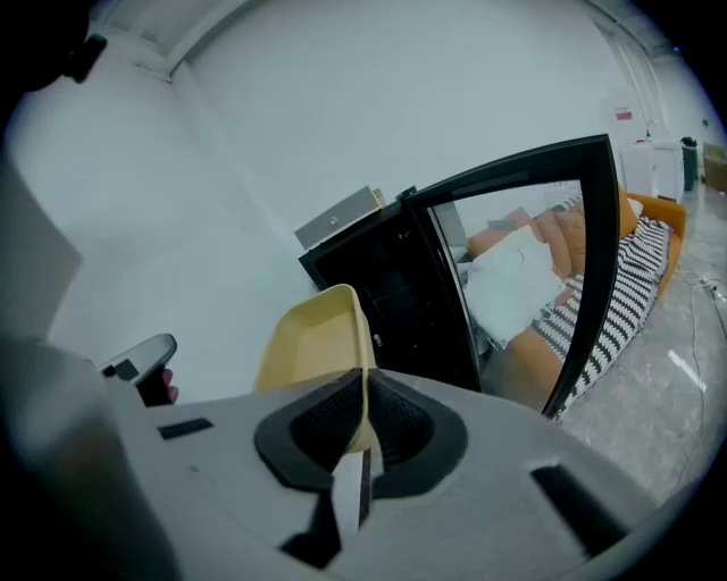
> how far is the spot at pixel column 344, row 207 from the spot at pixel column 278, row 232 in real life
Approx. 51.3 centimeters
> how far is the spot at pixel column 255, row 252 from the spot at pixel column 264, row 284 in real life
Approx. 17.7 centimeters
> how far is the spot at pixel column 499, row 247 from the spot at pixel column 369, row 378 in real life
Approx. 70.3 centimeters
